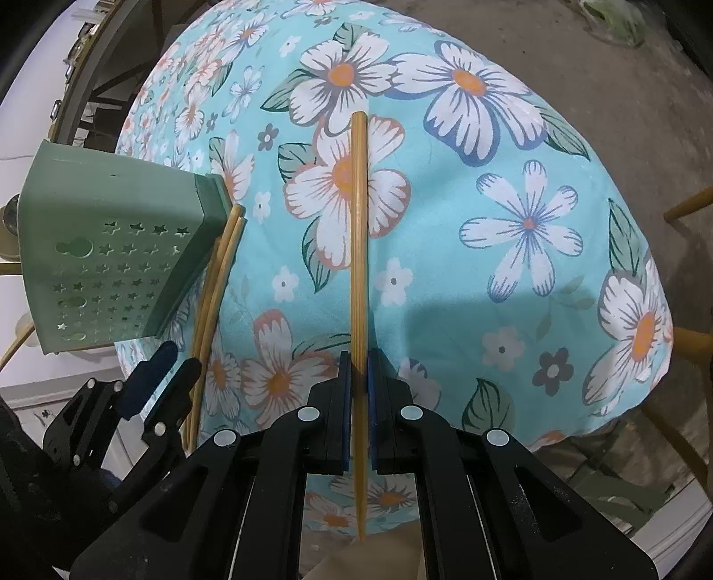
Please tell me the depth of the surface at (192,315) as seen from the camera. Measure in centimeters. Roughly 17.8 centimeters from the viewpoint.
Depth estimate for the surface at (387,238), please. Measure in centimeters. About 10.7 centimeters from the camera.
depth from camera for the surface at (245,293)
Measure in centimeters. Close to 14.6 centimeters.
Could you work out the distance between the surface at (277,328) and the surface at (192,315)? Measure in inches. About 3.7 inches apart.
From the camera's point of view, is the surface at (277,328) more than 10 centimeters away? yes
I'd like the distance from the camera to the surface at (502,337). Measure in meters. About 0.091 meters.
